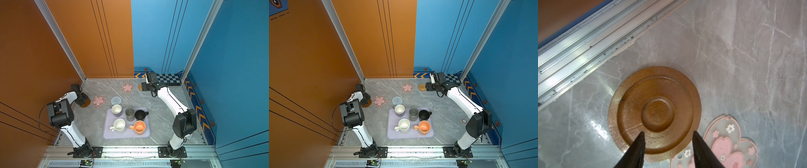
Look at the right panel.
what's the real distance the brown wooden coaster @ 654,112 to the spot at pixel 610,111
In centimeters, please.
Around 4.8 centimeters, point to point.

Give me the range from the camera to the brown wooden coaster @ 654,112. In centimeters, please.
Estimated at 11.8 centimeters.

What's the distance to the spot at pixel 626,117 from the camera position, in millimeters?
108 millimeters from the camera.

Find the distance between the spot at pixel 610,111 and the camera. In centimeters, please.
I'd estimate 10.2 centimeters.

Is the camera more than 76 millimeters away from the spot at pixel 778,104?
yes

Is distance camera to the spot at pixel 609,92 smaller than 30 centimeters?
yes

